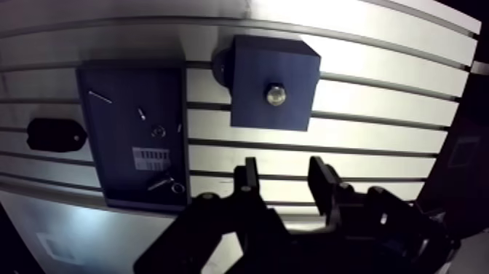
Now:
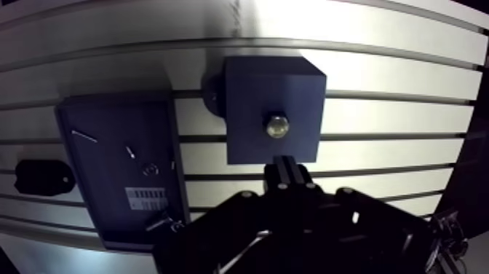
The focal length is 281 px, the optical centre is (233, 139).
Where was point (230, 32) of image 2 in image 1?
[241, 14]
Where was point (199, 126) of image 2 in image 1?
[206, 94]
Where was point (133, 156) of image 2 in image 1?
[144, 117]
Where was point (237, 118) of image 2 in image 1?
[242, 86]
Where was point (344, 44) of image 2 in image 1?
[341, 33]
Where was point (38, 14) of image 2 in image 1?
out of view
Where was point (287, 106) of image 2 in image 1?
[285, 80]
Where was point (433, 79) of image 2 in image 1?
[421, 73]
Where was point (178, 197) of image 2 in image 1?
[181, 159]
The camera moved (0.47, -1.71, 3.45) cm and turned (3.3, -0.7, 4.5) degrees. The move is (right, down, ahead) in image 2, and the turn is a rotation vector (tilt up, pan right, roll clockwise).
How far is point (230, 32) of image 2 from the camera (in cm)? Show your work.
In image 1: (241, 14)
Lens distortion: too large to triangulate
Depth by eye: about 24.2 cm
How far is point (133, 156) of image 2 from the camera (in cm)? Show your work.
In image 1: (144, 117)
Lens distortion: too large to triangulate
Depth by eye: about 28.6 cm
